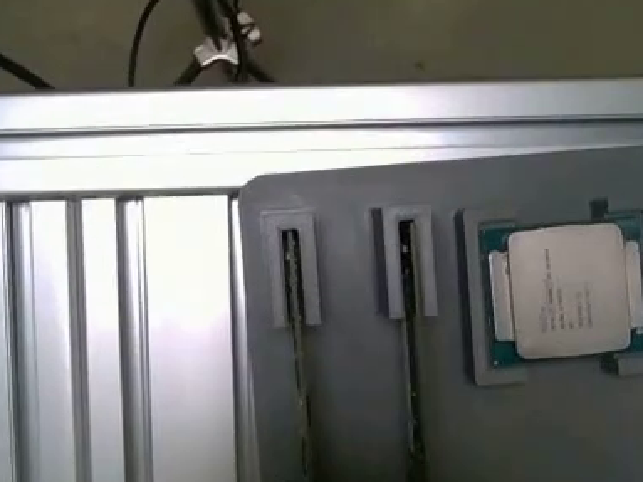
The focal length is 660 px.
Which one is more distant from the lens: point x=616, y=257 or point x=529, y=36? Point x=529, y=36 is further away.
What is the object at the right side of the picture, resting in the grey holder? It is a computer processor.
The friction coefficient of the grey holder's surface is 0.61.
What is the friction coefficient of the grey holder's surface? The friction coefficient of its surface is 0.61.
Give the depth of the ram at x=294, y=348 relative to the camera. Maybe 21.1 centimetres.
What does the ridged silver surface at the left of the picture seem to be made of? It seems to be made of metal, probably aluminium.
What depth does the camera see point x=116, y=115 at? It's 23.1 centimetres away.
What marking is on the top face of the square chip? It has several lines of small printed text.
